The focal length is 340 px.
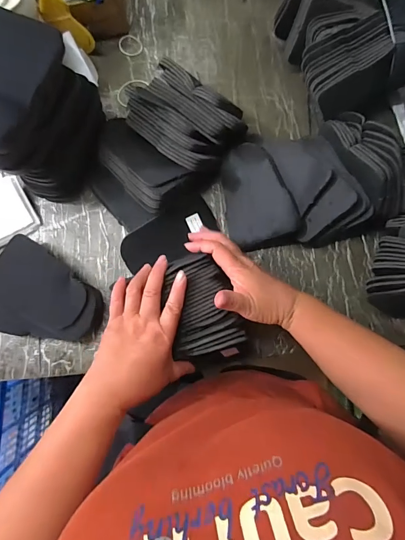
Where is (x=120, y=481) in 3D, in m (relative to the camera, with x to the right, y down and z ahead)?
(-0.059, 0.150, 0.261)

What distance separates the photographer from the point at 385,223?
0.475m

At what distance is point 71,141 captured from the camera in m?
0.460

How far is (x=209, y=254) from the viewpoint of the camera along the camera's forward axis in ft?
1.353

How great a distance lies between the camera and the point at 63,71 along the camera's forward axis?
1.255 feet

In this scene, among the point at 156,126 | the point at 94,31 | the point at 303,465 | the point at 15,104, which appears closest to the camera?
the point at 303,465

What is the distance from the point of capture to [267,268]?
517 millimetres

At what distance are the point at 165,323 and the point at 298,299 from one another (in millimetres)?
155

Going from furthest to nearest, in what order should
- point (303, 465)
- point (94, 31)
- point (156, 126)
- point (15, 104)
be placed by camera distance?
point (94, 31) → point (156, 126) → point (15, 104) → point (303, 465)

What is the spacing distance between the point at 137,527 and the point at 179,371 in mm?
211

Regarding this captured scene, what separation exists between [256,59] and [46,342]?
57.6 centimetres

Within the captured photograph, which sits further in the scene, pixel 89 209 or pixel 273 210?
pixel 89 209

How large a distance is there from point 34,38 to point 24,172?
0.517ft

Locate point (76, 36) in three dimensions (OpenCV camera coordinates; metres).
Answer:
(-0.202, -0.375, 0.499)

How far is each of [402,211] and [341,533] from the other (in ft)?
1.212

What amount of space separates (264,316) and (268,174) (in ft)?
0.693

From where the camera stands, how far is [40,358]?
504mm

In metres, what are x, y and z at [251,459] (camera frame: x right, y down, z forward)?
(0.034, 0.128, 0.248)

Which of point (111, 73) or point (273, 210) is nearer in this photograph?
point (273, 210)

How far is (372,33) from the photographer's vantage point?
1.436 ft

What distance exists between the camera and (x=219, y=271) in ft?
1.358

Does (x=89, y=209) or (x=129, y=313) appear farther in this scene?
(x=89, y=209)

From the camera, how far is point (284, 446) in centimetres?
25.2
